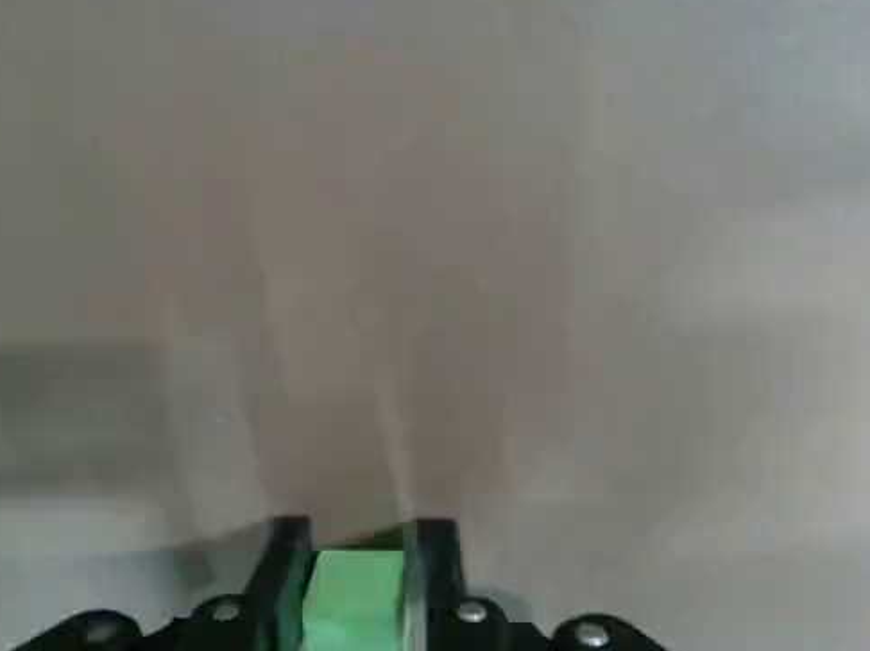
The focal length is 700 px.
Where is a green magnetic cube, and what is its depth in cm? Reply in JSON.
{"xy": [355, 635], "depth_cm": 12.9}
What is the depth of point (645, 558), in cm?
15.7
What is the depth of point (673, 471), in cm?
15.0
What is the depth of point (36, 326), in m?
0.141
